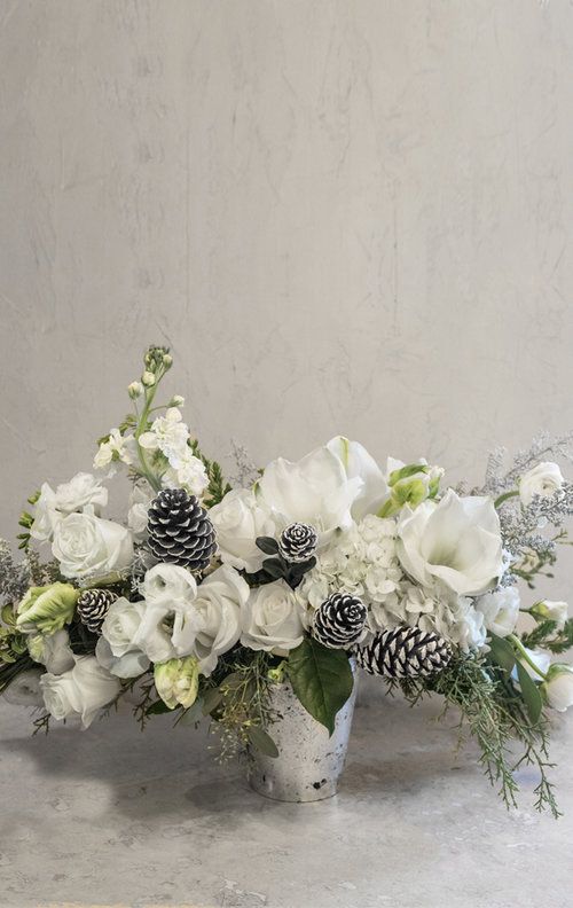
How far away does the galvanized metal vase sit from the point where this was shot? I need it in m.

1.32

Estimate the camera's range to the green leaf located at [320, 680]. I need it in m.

1.24

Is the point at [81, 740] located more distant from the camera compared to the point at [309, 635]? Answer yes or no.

Yes.

